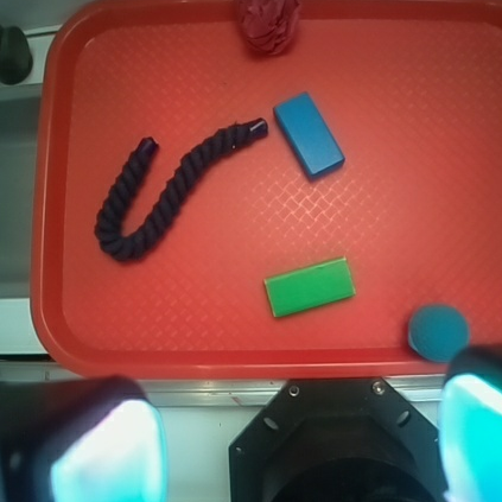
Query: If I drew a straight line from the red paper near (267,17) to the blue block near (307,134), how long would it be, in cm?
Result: Looks like 10.0 centimeters.
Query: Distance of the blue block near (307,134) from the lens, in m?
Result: It's about 0.306 meters away.
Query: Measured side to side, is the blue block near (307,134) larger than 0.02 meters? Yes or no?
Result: Yes
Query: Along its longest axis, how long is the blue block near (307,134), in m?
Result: Probably 0.066 meters.
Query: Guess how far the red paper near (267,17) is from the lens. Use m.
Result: 0.302 meters.
